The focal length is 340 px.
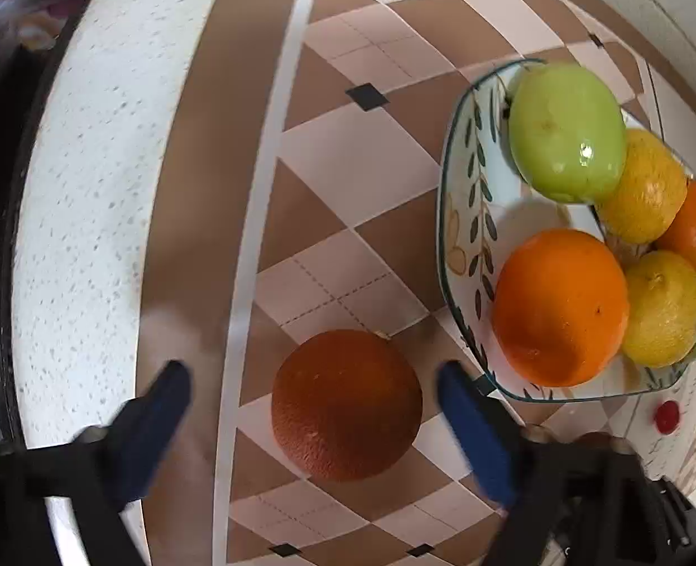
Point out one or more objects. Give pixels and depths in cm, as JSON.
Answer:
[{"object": "leaf-patterned plate", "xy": [463, 201], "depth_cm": 12.6}, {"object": "green apple", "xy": [567, 132], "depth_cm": 9.6}]

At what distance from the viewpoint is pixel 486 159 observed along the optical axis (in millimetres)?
133

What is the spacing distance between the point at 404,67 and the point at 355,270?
0.324 feet

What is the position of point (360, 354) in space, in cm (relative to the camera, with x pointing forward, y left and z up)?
(10.4, -0.4, -2.2)

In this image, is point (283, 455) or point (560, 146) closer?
point (560, 146)

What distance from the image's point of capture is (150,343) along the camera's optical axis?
0.13 metres

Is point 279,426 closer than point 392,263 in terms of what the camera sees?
Yes

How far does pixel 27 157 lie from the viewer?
11.1 centimetres

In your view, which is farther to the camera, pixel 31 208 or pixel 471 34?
pixel 471 34

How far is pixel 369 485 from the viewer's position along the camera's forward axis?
15.3 cm

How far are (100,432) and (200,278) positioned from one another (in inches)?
3.15

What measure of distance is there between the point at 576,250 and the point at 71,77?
0.810 feet

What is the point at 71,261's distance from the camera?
12.2cm

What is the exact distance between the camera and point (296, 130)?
133 millimetres

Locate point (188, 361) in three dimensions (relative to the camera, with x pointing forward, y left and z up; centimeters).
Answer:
(13.5, 6.8, -3.5)

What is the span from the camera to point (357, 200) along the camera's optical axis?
0.457 ft

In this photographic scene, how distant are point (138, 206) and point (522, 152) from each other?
160 mm

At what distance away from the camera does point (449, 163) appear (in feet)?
0.37
